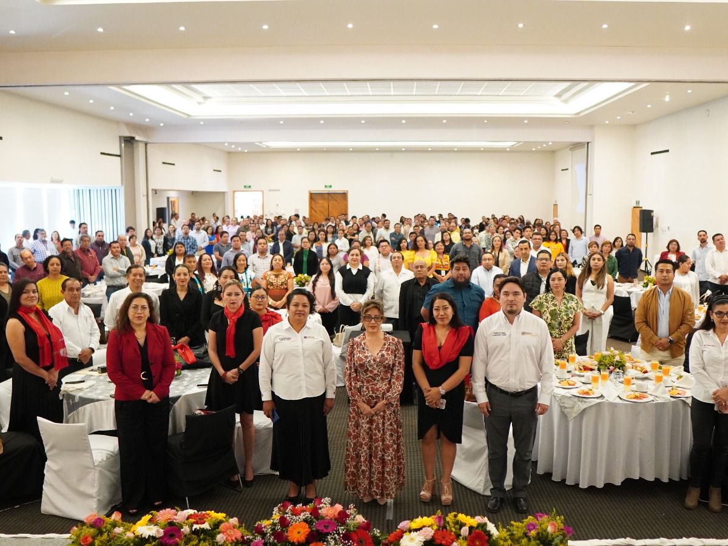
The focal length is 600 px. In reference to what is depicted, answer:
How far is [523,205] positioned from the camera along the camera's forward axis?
82.1 feet

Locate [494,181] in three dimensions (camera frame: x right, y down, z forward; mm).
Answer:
(5489, -3852, 24897)

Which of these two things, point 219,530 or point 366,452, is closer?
point 219,530

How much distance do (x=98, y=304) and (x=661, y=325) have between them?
8.15m

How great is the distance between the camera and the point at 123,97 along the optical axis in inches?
533

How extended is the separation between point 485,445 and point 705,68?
865cm

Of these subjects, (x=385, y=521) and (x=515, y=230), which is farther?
(x=515, y=230)

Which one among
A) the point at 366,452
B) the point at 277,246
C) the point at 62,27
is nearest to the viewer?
the point at 366,452

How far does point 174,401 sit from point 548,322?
3259mm

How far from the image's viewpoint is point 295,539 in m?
2.45

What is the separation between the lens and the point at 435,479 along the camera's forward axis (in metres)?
4.56

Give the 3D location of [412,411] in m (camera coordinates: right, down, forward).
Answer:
(0.53, 1.50, 6.47)

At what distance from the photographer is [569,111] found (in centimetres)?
1630

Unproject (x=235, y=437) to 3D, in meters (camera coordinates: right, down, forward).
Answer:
(-1.00, 1.28, 4.73)

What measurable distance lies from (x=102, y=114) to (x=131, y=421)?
14.1 metres

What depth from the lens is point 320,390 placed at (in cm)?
413

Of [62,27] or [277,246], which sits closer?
[62,27]

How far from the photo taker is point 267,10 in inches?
330

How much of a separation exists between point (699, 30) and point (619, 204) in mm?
9839

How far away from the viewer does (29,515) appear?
4318mm

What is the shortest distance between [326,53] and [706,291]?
7530 mm

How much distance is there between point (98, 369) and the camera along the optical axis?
522 centimetres

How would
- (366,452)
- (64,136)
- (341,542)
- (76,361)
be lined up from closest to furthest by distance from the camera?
1. (341,542)
2. (366,452)
3. (76,361)
4. (64,136)
